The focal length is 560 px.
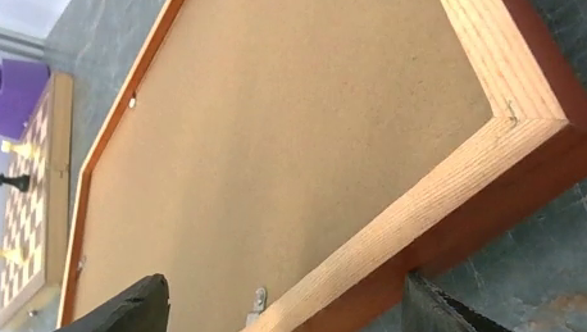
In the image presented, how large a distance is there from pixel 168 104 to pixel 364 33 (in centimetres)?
22.1

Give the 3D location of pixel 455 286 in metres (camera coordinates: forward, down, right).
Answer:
(0.204, 0.045, 0.061)

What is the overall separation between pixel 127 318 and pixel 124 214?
32.3cm

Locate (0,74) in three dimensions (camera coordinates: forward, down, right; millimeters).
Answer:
(835, -135, -438)

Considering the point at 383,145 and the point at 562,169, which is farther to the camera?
the point at 383,145

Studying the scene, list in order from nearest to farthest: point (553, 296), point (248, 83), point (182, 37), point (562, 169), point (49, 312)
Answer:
point (562, 169) < point (553, 296) < point (248, 83) < point (182, 37) < point (49, 312)

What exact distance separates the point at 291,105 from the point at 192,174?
10.2cm

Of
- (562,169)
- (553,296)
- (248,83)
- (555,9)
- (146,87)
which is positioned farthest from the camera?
(146,87)

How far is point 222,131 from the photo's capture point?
0.300 m

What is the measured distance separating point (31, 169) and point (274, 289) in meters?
0.644

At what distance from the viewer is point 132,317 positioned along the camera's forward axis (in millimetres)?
112

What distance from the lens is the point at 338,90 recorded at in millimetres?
213

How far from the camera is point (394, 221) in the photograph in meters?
0.149

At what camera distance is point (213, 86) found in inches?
13.04

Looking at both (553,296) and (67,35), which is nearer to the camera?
(553,296)

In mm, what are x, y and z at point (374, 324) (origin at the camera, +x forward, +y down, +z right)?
(233, 68, 35)

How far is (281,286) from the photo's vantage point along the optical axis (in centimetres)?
20.6

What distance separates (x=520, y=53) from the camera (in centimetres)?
13.3

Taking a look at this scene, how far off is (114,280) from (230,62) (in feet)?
0.601

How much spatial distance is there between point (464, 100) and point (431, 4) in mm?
41

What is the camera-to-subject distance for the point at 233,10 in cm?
33.9

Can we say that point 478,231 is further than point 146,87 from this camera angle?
No

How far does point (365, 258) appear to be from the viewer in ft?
0.502
